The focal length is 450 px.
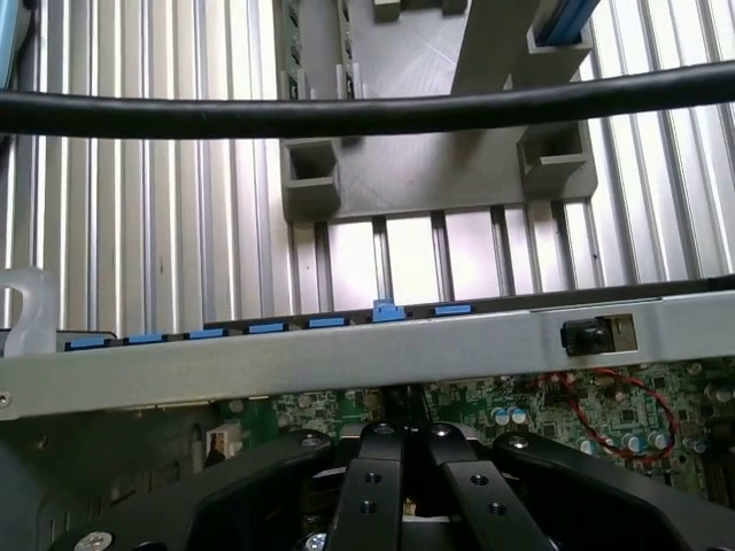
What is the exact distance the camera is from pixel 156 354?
0.12 m

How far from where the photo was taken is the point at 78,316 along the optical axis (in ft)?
0.98

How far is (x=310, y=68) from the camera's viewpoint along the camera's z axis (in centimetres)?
31.0

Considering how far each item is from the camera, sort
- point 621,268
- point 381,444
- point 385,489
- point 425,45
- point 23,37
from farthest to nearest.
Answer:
point 23,37
point 425,45
point 621,268
point 381,444
point 385,489

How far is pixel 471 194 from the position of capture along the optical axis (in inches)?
11.78

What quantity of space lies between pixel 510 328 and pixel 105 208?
0.983ft

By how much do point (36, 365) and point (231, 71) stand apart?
265mm

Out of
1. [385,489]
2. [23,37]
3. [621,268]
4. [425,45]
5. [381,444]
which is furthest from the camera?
[23,37]

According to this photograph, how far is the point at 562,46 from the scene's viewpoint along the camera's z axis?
0.27 metres

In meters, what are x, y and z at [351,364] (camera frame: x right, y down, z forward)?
(-0.004, 0.022, 0.121)

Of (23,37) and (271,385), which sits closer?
(271,385)

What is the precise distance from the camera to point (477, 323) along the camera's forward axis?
121 mm

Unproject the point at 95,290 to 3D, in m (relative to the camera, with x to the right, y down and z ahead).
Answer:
(-0.183, 0.007, 0.302)

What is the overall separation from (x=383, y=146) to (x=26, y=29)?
0.941ft

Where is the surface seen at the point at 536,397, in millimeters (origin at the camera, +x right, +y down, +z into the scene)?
(99, 68, 263)

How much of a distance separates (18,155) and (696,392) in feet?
1.55

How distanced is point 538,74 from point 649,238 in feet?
0.42

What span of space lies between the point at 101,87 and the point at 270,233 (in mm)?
170

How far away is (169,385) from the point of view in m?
0.12

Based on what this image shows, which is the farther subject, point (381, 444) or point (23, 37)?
point (23, 37)

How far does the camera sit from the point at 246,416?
0.891 ft

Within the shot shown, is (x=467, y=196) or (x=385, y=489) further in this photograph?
(x=467, y=196)

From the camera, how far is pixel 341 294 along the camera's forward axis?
0.30 metres
